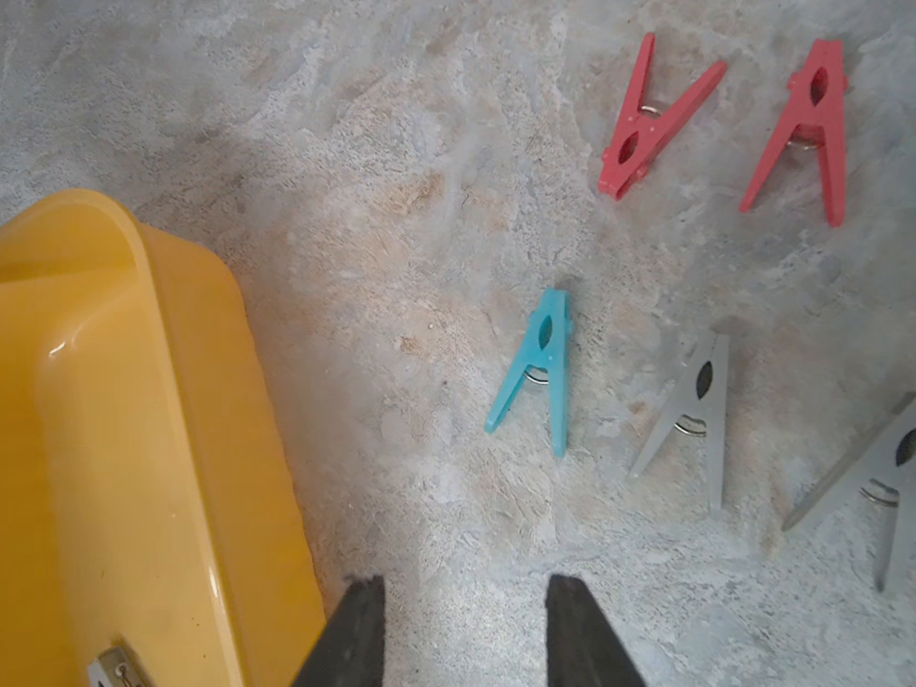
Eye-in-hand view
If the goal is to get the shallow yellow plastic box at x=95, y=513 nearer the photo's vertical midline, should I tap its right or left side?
left
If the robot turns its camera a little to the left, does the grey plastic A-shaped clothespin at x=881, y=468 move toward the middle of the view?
no
